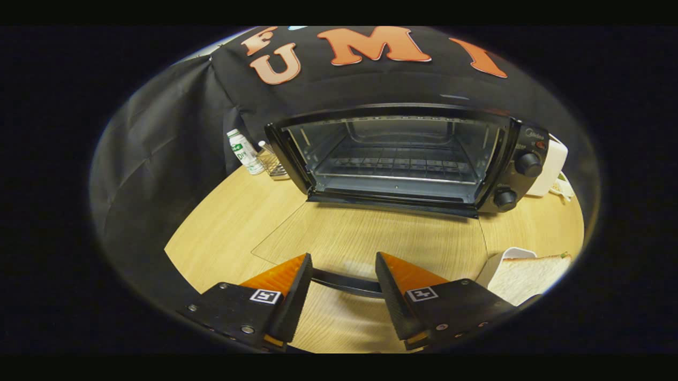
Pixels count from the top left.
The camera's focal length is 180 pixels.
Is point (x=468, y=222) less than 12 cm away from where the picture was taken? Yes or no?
no
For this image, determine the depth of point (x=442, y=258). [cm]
19.3
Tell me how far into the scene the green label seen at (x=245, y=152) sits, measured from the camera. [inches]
19.2
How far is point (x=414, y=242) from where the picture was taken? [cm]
22.6
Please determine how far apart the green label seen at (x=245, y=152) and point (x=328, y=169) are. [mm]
331
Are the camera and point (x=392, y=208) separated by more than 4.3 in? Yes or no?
yes
